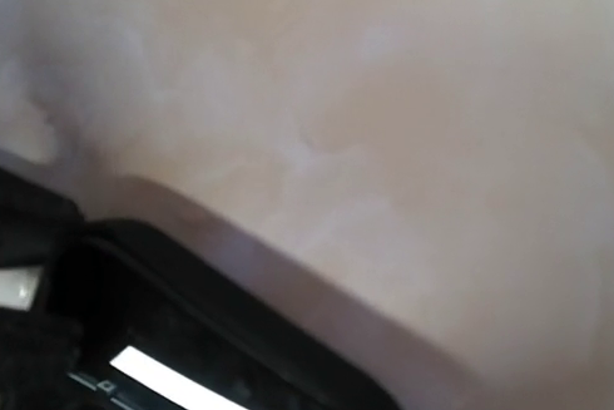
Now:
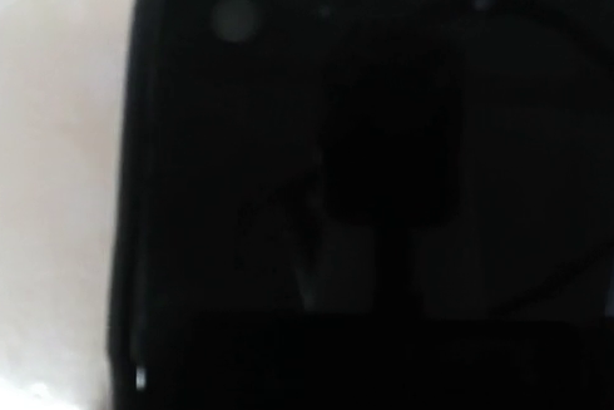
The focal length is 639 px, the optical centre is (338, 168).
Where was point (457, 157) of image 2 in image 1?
out of view
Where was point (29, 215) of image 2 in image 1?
[517, 209]
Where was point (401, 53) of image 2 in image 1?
out of view
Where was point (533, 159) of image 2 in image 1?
out of view
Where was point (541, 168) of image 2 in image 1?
out of view
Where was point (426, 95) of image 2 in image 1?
out of view
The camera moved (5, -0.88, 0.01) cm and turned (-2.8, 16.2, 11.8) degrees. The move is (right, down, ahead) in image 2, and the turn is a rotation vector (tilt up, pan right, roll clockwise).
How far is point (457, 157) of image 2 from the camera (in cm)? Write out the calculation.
Same point in image 1: out of view, so can't triangulate
Estimated depth ≈ 8.2 cm
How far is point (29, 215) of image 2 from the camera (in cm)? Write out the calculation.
Same point in image 1: (517, 209)
Lens distortion: too large to triangulate
Estimated depth ≈ 9.7 cm
